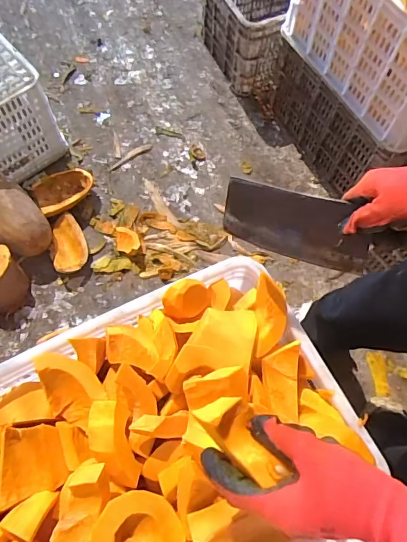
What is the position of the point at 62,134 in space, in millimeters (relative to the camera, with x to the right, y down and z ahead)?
(-427, -414, 1306)

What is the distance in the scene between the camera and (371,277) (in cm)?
65.6

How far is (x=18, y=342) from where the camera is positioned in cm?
106.4

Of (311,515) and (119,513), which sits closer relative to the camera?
(311,515)

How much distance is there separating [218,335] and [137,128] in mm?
996

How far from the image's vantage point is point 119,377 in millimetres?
513

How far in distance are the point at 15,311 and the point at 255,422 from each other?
88.1 centimetres

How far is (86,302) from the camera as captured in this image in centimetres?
111.9

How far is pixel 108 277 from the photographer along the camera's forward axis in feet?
3.783

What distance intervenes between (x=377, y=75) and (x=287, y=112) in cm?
38.7

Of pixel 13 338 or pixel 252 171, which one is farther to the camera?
pixel 252 171

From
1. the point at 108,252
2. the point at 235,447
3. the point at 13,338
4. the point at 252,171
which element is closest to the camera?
the point at 235,447

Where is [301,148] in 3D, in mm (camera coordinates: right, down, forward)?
(306, -384, 1367)

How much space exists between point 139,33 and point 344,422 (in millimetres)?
1432

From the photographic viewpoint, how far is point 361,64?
3.331 ft

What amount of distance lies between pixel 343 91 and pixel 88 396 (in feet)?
3.178

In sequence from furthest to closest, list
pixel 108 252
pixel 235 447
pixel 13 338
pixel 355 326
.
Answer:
pixel 108 252 → pixel 13 338 → pixel 355 326 → pixel 235 447

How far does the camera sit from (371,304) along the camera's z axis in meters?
0.636

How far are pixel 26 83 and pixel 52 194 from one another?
291mm

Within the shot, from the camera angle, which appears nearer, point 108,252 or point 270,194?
point 270,194

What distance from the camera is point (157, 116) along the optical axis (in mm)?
1378

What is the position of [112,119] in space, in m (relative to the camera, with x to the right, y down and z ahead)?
(-0.286, -0.475, 1.354)

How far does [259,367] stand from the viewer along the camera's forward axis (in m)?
0.544
